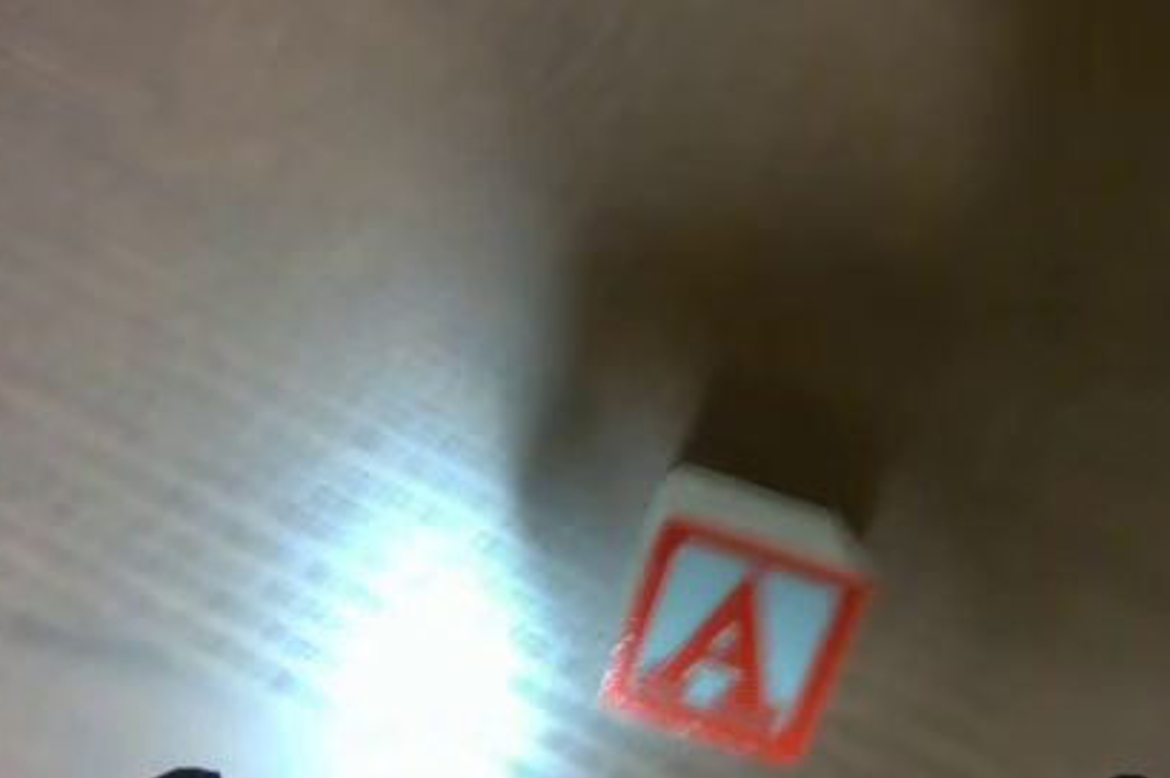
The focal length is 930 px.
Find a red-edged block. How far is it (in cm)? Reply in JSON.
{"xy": [742, 619], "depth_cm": 12.4}
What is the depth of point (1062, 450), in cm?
14.8
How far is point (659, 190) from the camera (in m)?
0.142
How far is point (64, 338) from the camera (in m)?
0.151
